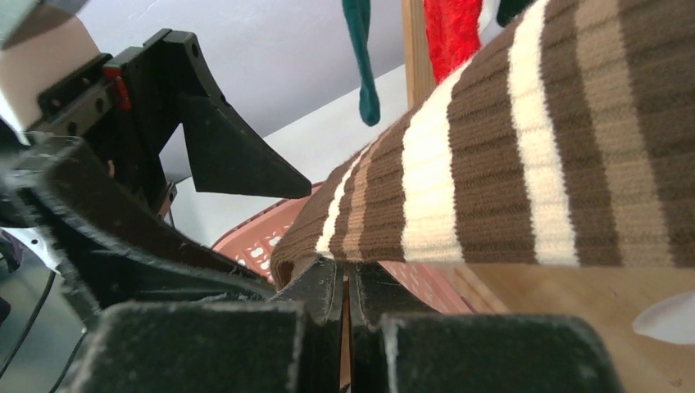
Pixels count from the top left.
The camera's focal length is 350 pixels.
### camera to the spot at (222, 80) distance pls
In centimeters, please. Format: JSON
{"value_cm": 69.6}

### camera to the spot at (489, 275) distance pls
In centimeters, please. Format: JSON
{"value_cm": 43.5}

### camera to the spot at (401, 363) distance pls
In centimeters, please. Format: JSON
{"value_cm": 3.2}

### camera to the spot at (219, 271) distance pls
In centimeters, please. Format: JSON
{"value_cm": 14.3}

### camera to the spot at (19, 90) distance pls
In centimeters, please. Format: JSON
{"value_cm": 11.7}

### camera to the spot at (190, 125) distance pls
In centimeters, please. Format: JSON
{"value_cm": 21.1}

